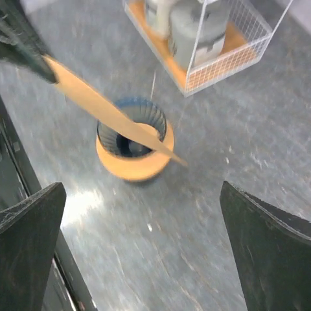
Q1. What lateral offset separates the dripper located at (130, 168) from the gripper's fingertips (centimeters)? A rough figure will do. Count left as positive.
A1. 2

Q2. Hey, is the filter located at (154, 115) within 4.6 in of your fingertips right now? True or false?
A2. false

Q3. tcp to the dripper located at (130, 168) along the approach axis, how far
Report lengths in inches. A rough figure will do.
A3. 7

